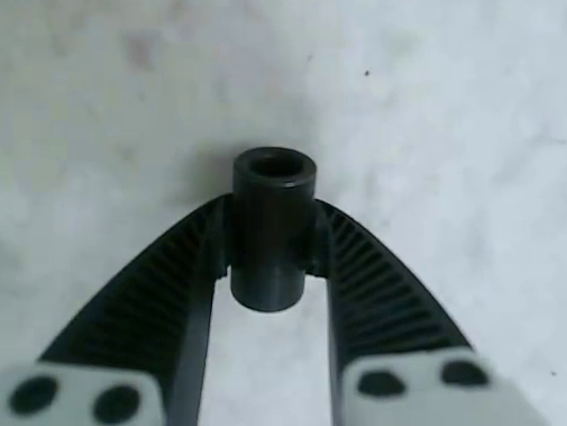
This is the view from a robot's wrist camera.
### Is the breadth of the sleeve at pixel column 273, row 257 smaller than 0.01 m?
No.

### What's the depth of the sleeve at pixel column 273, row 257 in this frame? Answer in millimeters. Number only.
114

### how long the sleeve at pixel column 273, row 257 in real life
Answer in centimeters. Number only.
3.9

